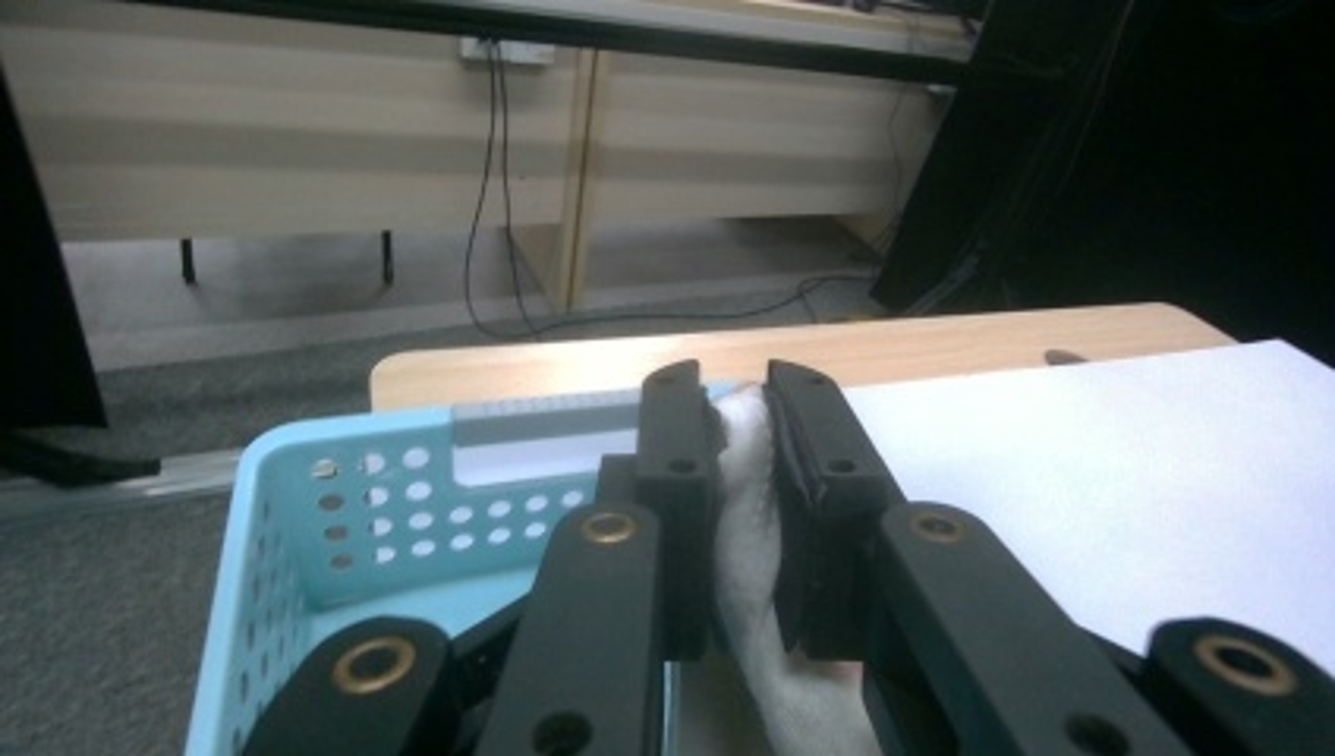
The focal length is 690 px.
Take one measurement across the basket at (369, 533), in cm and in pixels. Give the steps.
Real size ≈ 15.3 cm
Opposite edges: (213, 614), (625, 390)
Apparent size = √((625 − 213)² + (614 − 390)²) = 469 px
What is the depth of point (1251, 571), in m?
0.380
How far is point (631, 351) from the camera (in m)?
0.479
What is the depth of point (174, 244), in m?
1.569
